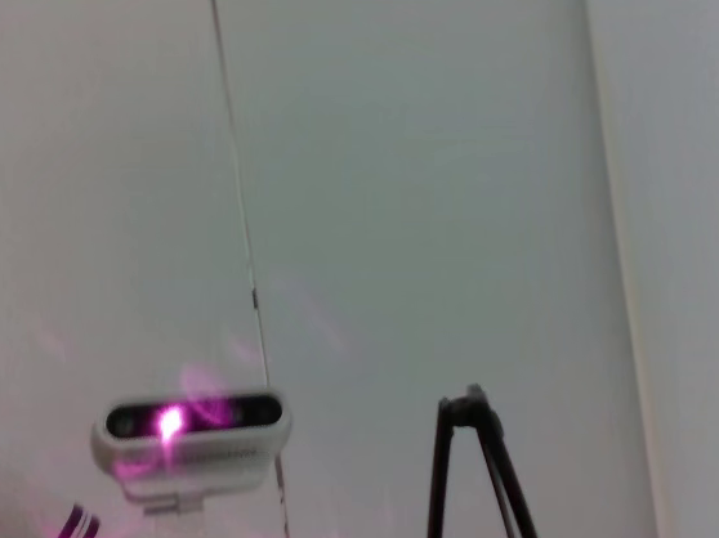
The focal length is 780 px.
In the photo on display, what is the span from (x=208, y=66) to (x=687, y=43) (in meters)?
0.441

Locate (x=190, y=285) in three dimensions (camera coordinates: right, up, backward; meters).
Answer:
(-0.164, -0.016, -0.756)

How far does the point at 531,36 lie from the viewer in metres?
0.833

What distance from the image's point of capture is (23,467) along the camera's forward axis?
2.380 ft

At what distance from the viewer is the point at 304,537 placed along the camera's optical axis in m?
0.774

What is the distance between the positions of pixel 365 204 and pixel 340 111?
0.097 m

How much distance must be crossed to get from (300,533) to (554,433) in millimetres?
280

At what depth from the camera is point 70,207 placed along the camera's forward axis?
28.97 inches

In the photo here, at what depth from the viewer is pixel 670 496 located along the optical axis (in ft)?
2.535

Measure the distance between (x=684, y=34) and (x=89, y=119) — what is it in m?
0.546

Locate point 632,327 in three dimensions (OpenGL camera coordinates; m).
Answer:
(0.281, -0.061, -0.811)

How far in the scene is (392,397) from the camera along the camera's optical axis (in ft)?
2.598

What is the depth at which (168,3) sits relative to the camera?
2.473 feet

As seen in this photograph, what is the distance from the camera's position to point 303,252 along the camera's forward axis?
0.778 metres

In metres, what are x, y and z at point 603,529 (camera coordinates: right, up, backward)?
(0.255, -0.272, -0.824)

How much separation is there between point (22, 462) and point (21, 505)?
39 millimetres

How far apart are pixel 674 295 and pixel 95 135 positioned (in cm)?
56.4

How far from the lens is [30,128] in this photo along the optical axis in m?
0.729
